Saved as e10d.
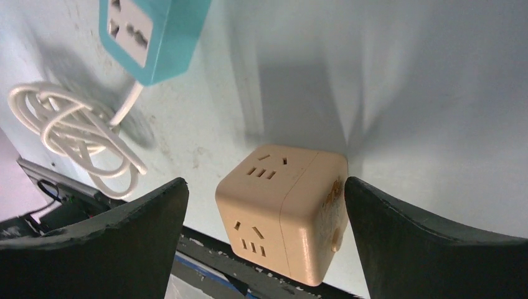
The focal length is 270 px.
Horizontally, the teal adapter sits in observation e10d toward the left.
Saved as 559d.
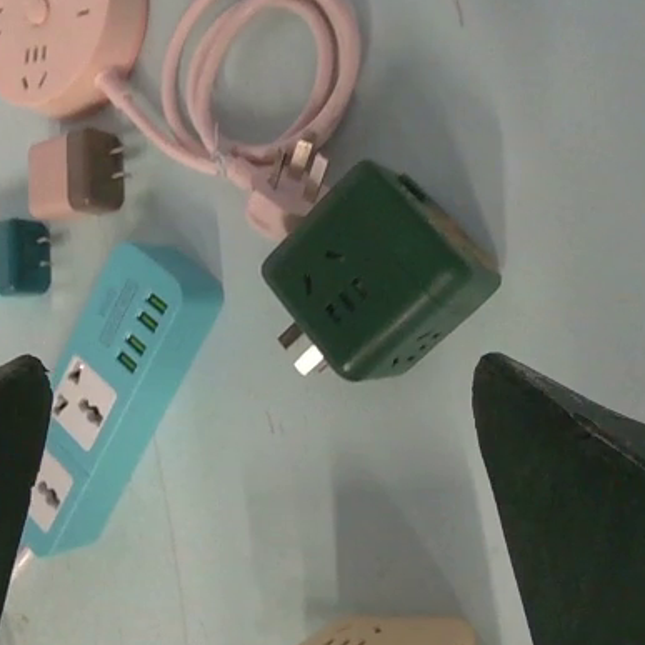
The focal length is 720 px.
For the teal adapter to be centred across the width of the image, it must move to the right.
